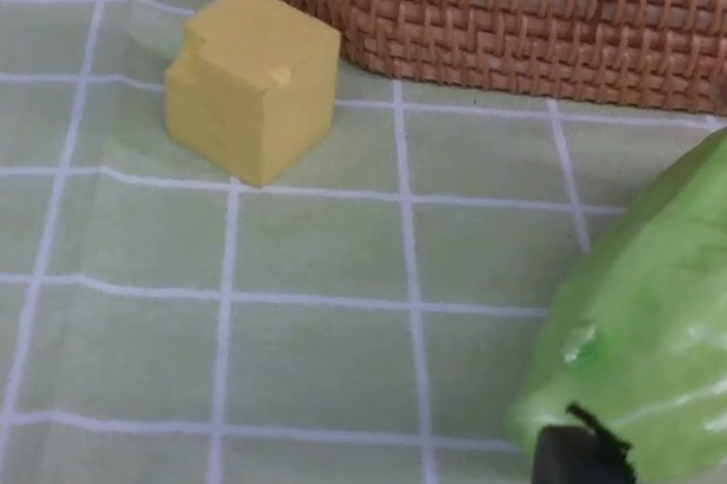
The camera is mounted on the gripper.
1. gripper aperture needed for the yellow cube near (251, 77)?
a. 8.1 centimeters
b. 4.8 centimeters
b
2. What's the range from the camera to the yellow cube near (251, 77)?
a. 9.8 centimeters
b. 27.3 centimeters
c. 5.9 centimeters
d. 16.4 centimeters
b
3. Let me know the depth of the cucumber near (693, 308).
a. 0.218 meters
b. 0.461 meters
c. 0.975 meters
a
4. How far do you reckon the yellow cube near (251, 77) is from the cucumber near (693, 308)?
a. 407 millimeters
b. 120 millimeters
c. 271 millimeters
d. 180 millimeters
b
